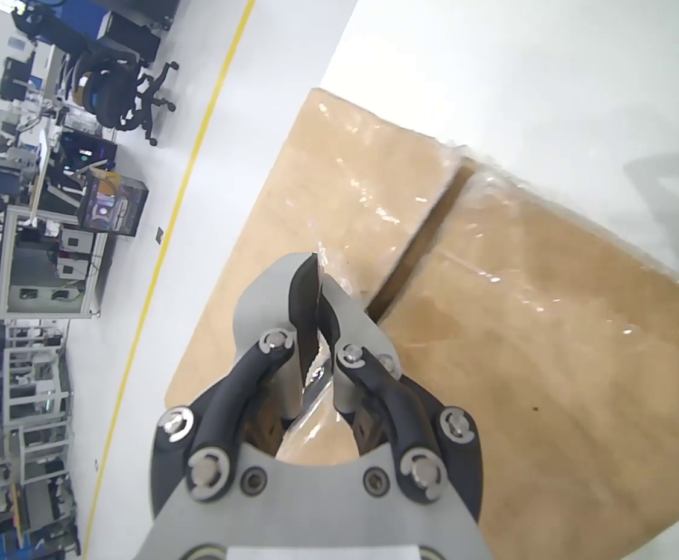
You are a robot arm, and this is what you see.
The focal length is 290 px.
* **point-to-point distance the surface at (x=375, y=472)–the surface at (x=94, y=19):** 4.184 m.
* **depth to the surface at (x=440, y=53):** 0.304 m.
* **nearer of the surface at (x=375, y=472) and the surface at (x=508, y=214):** The surface at (x=375, y=472).
* **the surface at (x=35, y=74) z distance from camera:** 3.209 m.
* **range the surface at (x=508, y=214) to the surface at (x=238, y=20):** 2.365 m.
* **point-to-point distance the surface at (x=440, y=53)–the surface at (x=35, y=74):** 5.703 m.
* **depth to the surface at (x=94, y=19):** 2.360 m.
* **nearest pick (the surface at (x=374, y=122), the surface at (x=238, y=20)):** The surface at (x=374, y=122).
